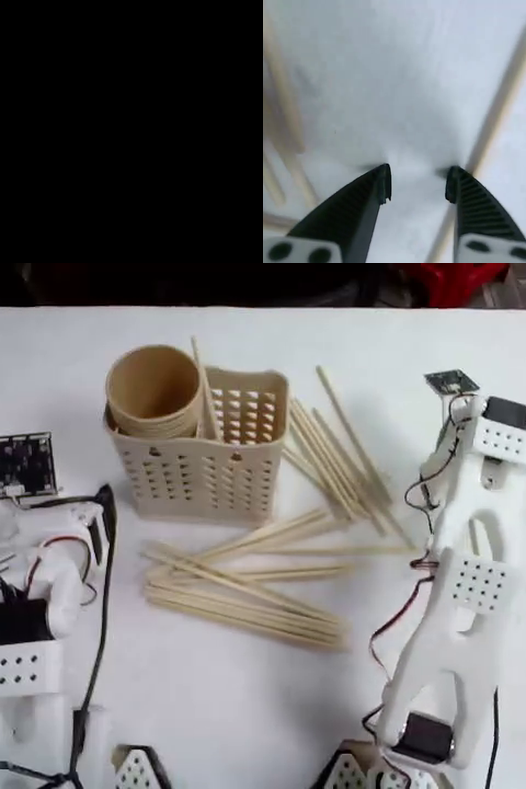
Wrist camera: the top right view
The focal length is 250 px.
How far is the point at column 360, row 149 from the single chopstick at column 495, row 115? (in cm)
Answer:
7.5 cm
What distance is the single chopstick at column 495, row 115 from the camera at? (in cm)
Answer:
12.6 cm
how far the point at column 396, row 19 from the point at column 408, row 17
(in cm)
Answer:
0.5 cm
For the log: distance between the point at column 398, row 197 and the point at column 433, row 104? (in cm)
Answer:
6.2 cm
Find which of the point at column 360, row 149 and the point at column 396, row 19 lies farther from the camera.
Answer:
the point at column 360, row 149
